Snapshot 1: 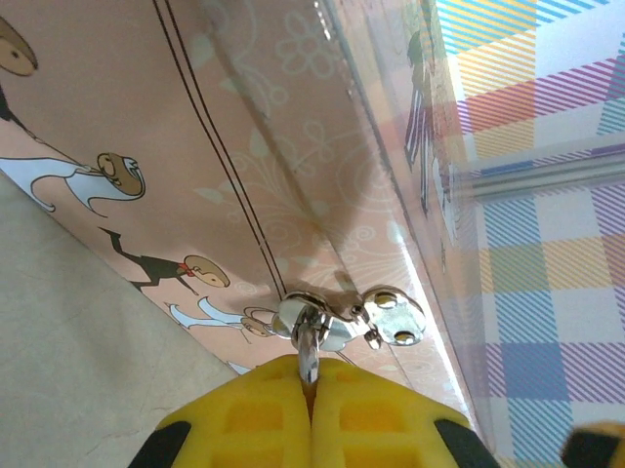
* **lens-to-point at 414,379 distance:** 0.11 meters
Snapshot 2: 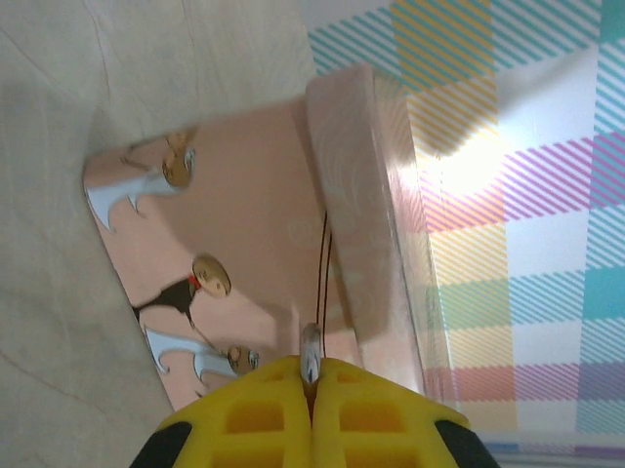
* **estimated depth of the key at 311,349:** 0.08 meters
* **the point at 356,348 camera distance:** 0.10 meters
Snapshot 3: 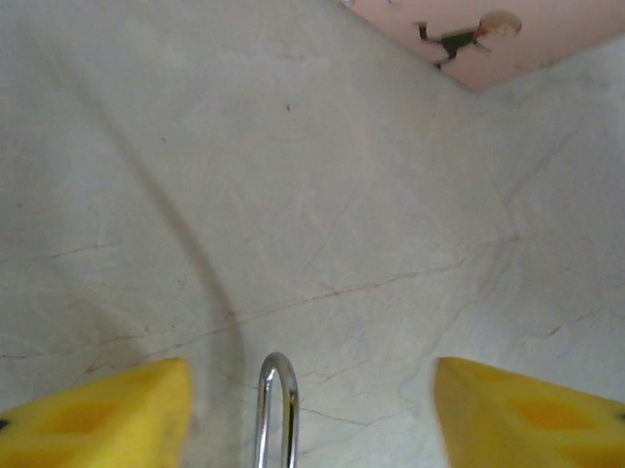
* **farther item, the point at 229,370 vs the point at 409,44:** The point at 409,44
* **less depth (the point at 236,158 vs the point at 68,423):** The point at 68,423
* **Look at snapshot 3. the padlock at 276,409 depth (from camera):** 0.12 meters
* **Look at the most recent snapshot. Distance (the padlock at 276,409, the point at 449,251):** 0.09 meters
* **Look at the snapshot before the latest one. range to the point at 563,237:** 0.46 meters
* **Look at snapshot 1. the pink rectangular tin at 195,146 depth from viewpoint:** 0.07 meters
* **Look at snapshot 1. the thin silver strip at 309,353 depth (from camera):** 0.08 meters
